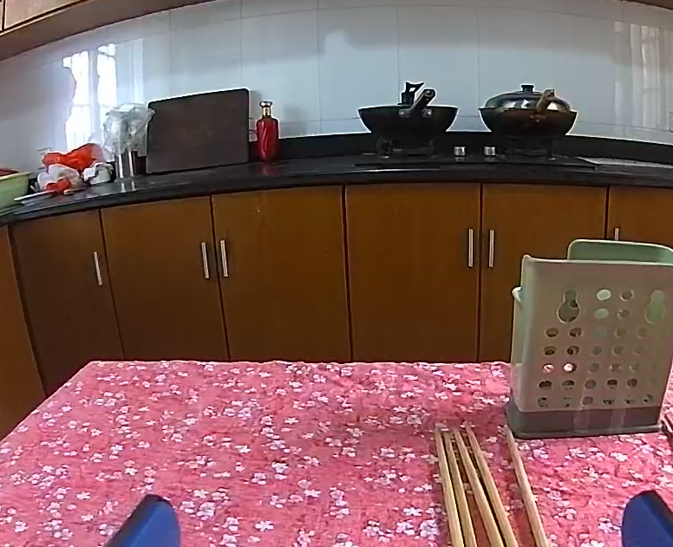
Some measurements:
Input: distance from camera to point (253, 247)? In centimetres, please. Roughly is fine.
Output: 155 cm
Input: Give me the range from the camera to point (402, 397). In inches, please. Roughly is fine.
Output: 18 in
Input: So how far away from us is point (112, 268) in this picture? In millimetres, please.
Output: 1611 mm
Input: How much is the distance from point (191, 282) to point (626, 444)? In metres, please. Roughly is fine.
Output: 1.41 m
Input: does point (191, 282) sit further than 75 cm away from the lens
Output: Yep
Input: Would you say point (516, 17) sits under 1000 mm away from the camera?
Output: Nope
